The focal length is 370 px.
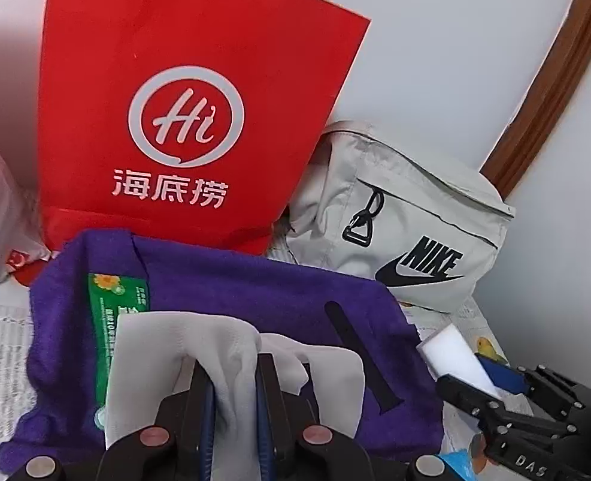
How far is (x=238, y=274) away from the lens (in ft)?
1.15

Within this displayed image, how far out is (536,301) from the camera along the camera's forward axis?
583mm

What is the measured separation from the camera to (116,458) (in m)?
0.06

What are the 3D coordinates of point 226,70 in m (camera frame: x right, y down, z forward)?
(-0.043, -0.119, 0.234)

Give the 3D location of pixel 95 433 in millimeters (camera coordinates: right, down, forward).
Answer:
(-133, 132, 199)

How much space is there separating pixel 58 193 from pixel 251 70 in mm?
185

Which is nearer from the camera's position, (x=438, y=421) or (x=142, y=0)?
(x=142, y=0)

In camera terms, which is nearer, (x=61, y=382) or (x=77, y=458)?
(x=77, y=458)

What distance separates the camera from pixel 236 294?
351 millimetres

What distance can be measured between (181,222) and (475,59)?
491 mm

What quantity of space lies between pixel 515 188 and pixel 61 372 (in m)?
0.77

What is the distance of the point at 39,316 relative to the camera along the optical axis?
0.21 meters

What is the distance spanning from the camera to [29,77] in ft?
0.86

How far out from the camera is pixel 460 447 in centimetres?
33.7

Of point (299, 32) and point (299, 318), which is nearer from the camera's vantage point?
point (299, 32)

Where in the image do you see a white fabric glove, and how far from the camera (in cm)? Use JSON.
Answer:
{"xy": [226, 394], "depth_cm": 10.2}

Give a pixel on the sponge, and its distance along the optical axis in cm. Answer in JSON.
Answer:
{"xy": [457, 355], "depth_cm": 23.3}

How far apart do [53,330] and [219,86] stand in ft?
0.69

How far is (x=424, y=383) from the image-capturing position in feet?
1.09

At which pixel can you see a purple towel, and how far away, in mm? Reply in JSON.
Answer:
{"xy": [239, 286], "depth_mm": 355}

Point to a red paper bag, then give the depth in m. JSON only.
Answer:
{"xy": [190, 107], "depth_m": 0.244}
